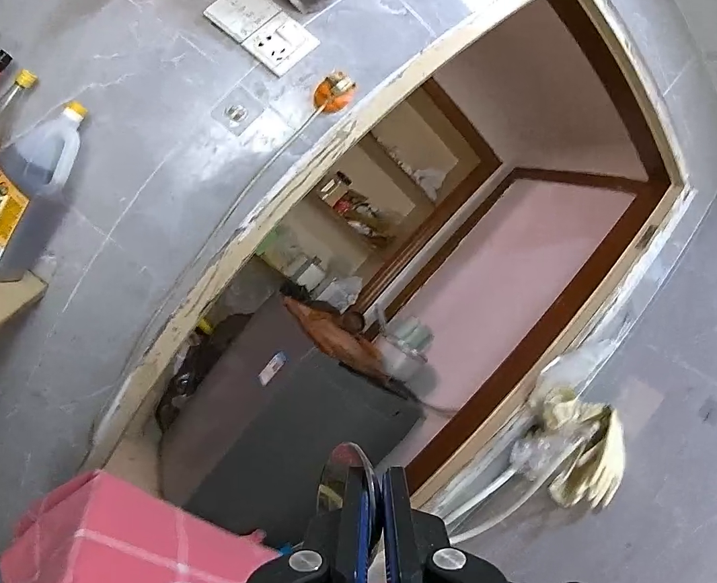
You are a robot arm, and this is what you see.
Question: Check if point [502, 32] is closer to camera than point [364, 474].
Answer: no

Question: What's the distance from my viewpoint to point [476, 173]?
Answer: It's roughly 6.7 ft from the lens.

Question: Between point [344, 329] and point [512, 75], what's closest to the camera?
Answer: It looks like point [344, 329] is nearer.

Question: Looking at this photo, what's the depth of point [408, 104]?
Answer: About 6.5 ft.

Question: What is the distance between the camera and point [394, 324]?
Answer: Around 5.7 ft.

